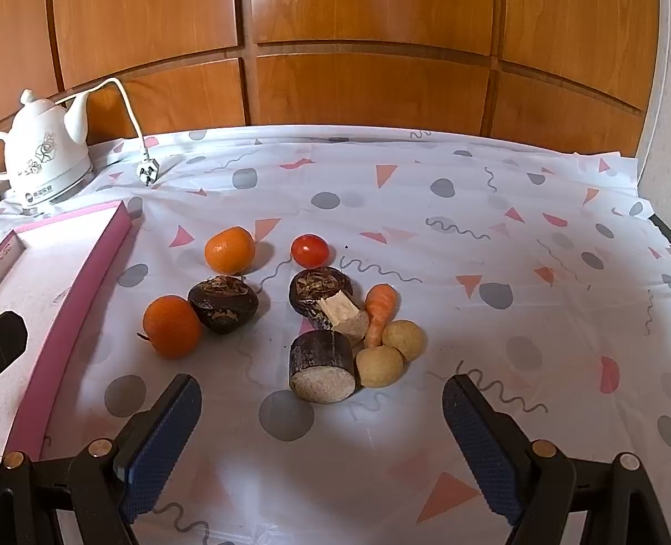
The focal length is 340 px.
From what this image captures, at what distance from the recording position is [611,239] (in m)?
0.336

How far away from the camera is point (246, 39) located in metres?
0.418

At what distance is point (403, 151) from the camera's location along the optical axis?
1.501 ft

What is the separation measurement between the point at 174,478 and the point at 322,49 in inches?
20.85

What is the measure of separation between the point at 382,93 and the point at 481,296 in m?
0.365

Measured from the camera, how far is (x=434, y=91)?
463mm

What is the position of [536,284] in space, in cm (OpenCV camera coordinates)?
(17.8, 1.0, 26.5)

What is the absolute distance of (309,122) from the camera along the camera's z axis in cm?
50.3

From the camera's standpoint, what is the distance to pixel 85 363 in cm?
18.5

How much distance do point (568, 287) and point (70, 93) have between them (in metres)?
0.809

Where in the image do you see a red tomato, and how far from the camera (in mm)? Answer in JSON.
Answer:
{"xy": [311, 250], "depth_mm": 269}

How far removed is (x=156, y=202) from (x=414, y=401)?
0.318 metres

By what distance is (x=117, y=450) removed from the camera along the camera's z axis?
0.063 meters

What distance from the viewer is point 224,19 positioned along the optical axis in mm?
387

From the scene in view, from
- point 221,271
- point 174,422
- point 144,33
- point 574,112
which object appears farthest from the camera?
point 574,112

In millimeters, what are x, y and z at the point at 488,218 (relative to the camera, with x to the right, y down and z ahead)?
(170, -60, 349)

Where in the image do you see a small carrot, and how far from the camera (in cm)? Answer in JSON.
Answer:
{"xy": [379, 312], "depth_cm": 22.4}

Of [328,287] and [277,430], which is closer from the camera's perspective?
[277,430]

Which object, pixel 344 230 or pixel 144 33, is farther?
pixel 144 33
